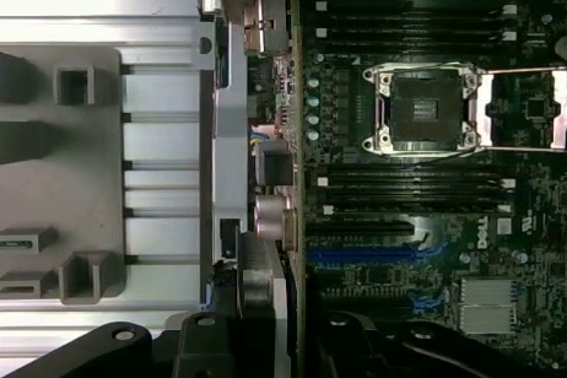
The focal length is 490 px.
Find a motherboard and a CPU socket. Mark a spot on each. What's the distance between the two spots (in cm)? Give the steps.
Motherboard: pixel (438, 131), depth ~ 38.5 cm
CPU socket: pixel (425, 101), depth ~ 38.4 cm
Gap in the image plane ~ 2.7 cm
Depth gap = 38.5 - 38.4 = 0.1 cm
Total distance = sqrt(gap in the image plane**2 + depth gap**2) = sqrt(2.7**2 + 0.1**2) = 2.7 cm
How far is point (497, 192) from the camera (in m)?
0.386
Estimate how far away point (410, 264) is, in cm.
39.0
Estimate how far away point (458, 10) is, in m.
0.382
